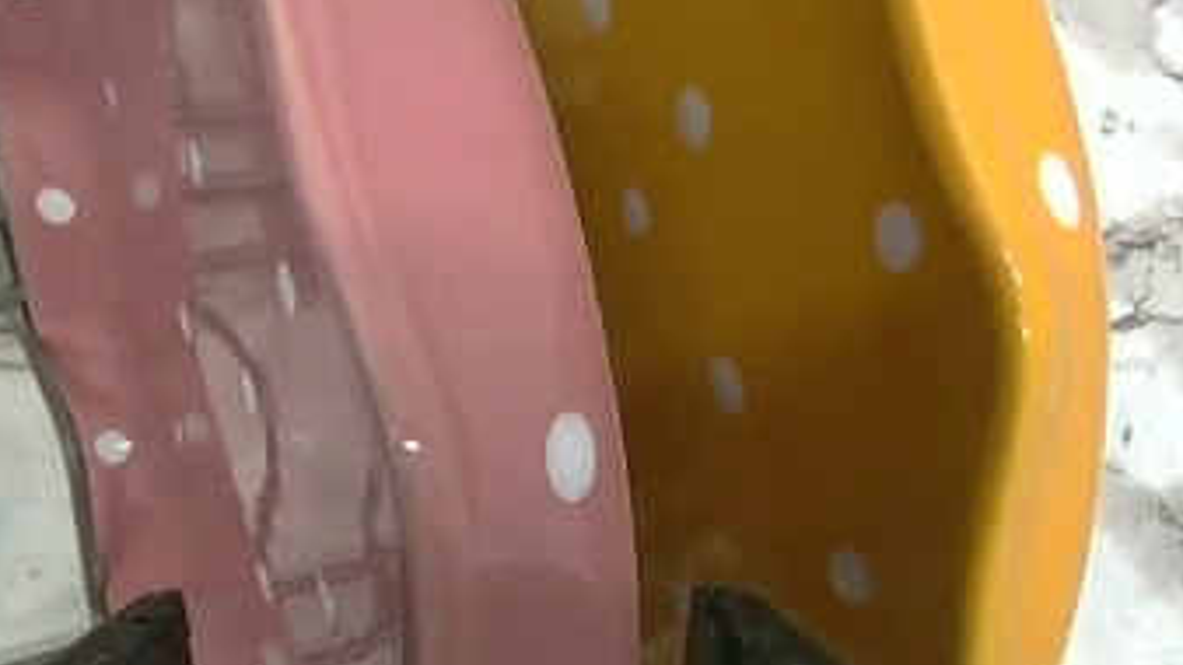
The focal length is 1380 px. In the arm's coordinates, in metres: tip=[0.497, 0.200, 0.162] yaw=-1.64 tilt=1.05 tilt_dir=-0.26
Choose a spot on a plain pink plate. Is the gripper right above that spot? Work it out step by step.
Plain pink plate: at (414, 421)
Going straight down, the gripper lands at: (447, 630)
Error right in the picture ~ -0.018 m
Error up in the picture ~ 0.013 m
Picture right, in the arm's axes = (cos(yaw), sin(yaw)) = (cos(-1.64), sin(-1.64)) = (-0.069, -0.998)
Picture up, in the arm's axes = (-sin(yaw), cos(yaw)) = (0.998, -0.069)
Move = error right * picture right + error up * picture up = -0.018 * (-0.069, -0.998) + 0.013 * (0.998, -0.069) = (0.014, 0.017) m
Target = tip + move = (0.497, 0.200) + (0.014, 0.017) = (0.511, 0.217) m
Length of the move = sqrt(0.014**2 + 0.017**2) = 0.022 m
Lined up (within 0.02 m)? 0.022 >= 0.02, so no
